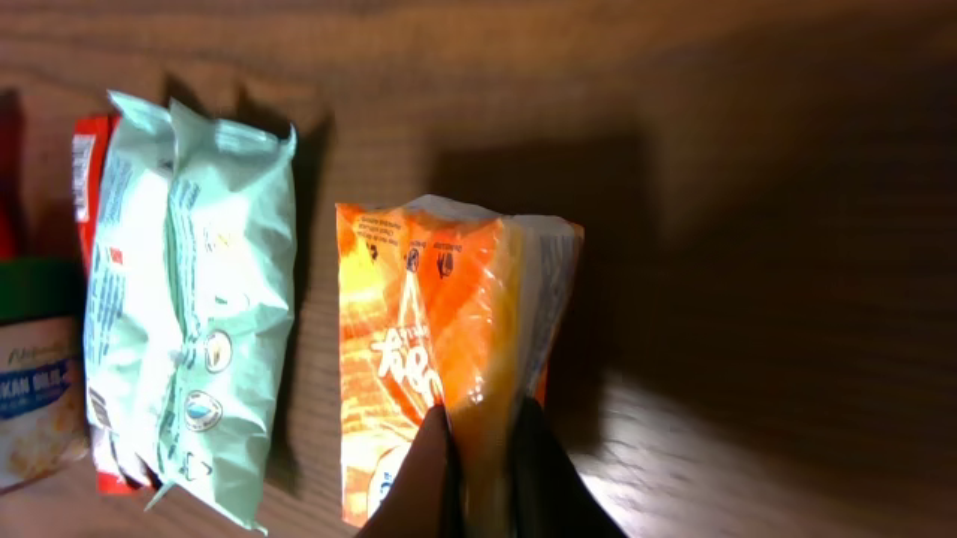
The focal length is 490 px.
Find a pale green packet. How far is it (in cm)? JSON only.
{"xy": [201, 426], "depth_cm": 14.4}
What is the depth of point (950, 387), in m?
0.083
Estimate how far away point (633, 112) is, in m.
0.102
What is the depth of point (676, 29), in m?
0.096
